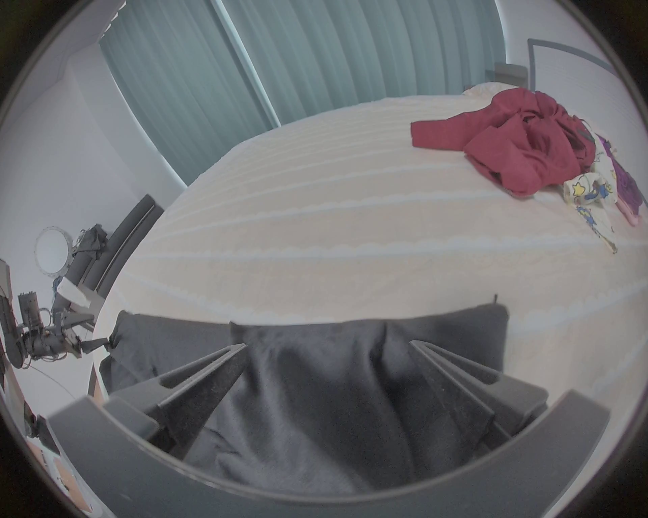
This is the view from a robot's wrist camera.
I want to know how far the surface at column 339, row 169 is from the camera. I need it in meters. Answer in JSON.
Answer:
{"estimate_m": 0.284}
Guess how far the surface at column 205, row 294 is from the lens. I need it in meters. Answer in JSON.
Answer:
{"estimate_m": 0.202}
Distance of the surface at column 282, row 250 from the lens? I need it in meters. Answer in JSON.
Answer:
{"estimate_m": 0.203}
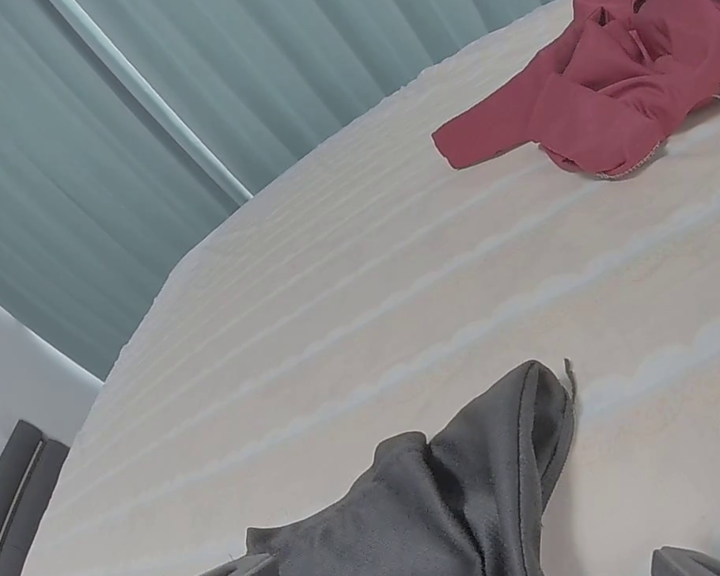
I want to know how far the surface at column 173, row 124 is from the camera. I need it in meters. Answer in JSON.
Answer:
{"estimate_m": 1.493}
Guess how far the surface at column 378, row 326 is from the lens. I need it in meters. Answer in JSON.
Answer:
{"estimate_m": 0.304}
Distance of the surface at column 558, row 490 from the lens? I need it in meters. Answer in JSON.
Answer:
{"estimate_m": 0.133}
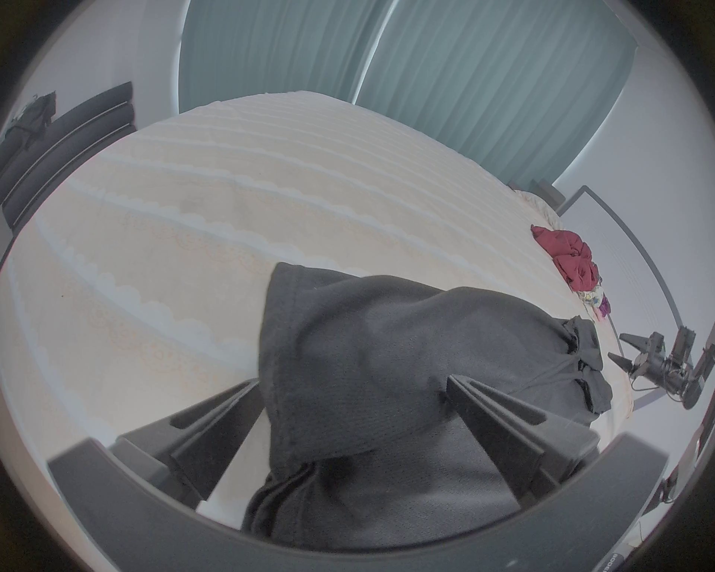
I want to know how far the surface at column 464, row 311 is from the camera. I need it in meters. Answer in JSON.
Answer:
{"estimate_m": 0.155}
Guess how far the surface at column 257, row 199 is from the lens. I need it in meters. Answer in JSON.
Answer:
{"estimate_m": 0.156}
Distance of the surface at column 185, row 361 from the lens? I need it in meters. Answer in JSON.
Answer:
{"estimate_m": 0.075}
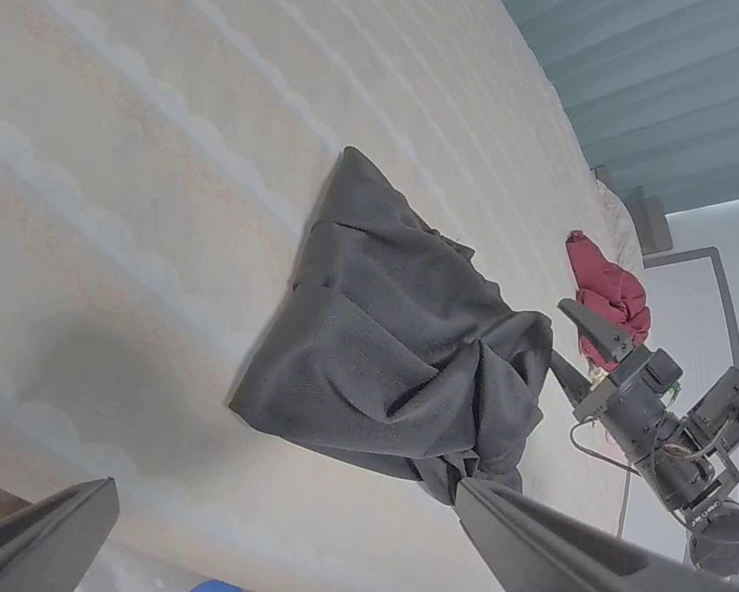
I want to know how far the surface at column 435, row 307 is from the camera. I need it in meters. Answer in JSON.
Answer:
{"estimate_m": 0.264}
Guess how far the surface at column 469, row 327 is from the lens. I need it in meters. Answer in JSON.
Answer:
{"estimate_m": 0.281}
Distance of the surface at column 197, row 45 from the lens? I need it in meters. Answer in JSON.
Answer:
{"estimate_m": 0.174}
